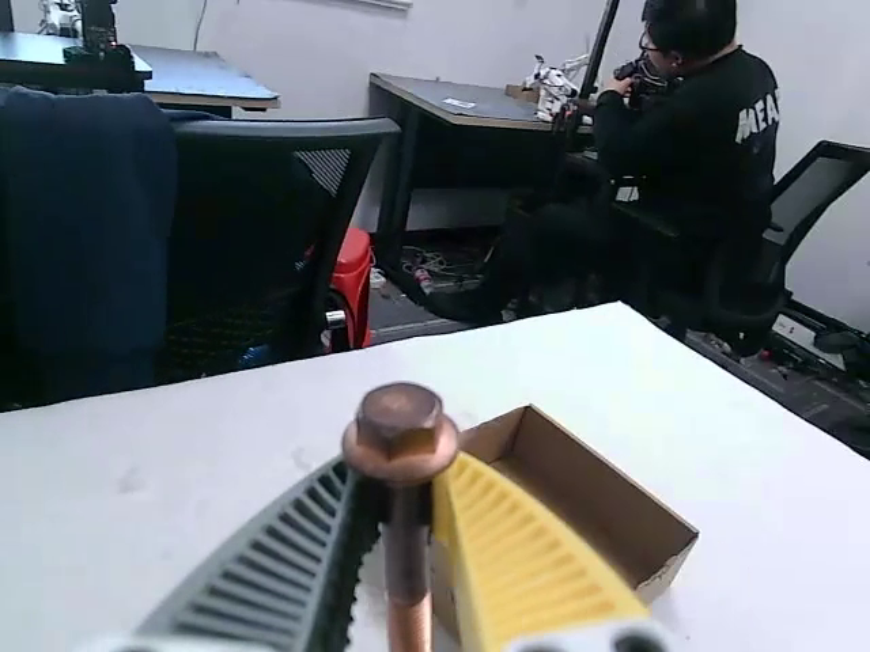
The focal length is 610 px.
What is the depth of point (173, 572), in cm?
40.8
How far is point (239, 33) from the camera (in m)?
2.255
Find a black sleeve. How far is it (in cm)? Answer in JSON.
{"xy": [657, 129], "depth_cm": 165.5}
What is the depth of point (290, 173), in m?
0.783
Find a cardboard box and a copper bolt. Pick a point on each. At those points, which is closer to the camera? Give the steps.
Cardboard box: pixel (632, 530), depth ≈ 50.7 cm
Copper bolt: pixel (400, 442), depth ≈ 11.5 cm
Comparison: 11.5 < 50.7
Closer: copper bolt
